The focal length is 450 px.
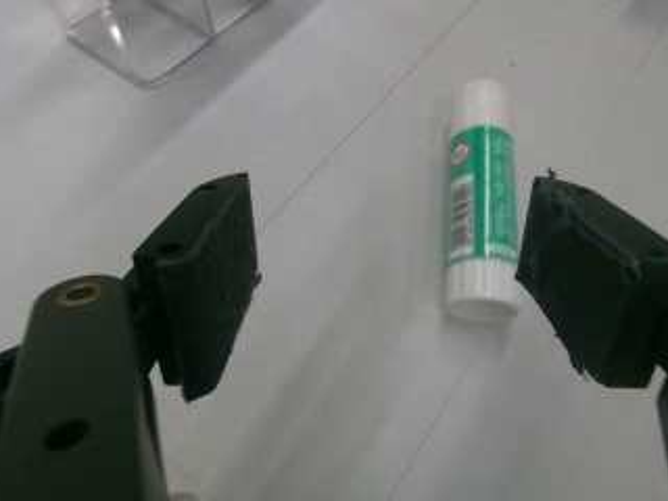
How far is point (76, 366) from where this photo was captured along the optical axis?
6.3 centimetres

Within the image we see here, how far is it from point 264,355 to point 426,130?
120 mm

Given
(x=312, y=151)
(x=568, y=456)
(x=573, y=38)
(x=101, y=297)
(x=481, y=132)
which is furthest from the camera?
(x=573, y=38)

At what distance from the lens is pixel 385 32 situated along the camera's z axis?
0.750 feet

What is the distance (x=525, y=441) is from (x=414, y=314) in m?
0.055

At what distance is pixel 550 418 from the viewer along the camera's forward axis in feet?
0.488

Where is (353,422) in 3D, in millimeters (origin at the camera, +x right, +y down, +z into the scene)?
(7, 56, 147)

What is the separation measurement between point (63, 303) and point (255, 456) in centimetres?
9.0

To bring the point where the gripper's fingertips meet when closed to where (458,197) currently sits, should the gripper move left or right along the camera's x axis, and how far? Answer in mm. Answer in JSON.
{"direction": "right", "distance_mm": 35}

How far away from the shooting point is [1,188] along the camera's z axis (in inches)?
7.24

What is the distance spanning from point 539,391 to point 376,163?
0.108m

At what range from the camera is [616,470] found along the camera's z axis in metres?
0.142

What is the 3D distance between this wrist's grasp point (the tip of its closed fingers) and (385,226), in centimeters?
7.3

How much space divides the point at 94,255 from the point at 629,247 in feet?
0.556

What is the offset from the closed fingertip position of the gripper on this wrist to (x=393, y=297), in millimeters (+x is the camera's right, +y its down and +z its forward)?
(11, 22, 59)

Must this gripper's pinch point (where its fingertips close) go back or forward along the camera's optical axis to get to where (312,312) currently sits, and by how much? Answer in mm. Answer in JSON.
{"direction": "forward", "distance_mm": 57}

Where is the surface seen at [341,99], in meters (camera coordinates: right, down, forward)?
(0.004, -0.070, 0.208)

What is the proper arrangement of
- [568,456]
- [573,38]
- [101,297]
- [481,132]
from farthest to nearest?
[573,38], [481,132], [568,456], [101,297]

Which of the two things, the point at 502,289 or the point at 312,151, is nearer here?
the point at 502,289

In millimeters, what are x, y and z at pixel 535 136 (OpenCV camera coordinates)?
(92, -52, 202)

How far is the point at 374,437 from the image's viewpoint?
146mm

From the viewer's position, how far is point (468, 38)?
22.9 cm

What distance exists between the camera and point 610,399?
152 millimetres

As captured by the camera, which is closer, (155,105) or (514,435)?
(514,435)

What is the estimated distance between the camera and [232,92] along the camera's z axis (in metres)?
0.208

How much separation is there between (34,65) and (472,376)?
0.761ft
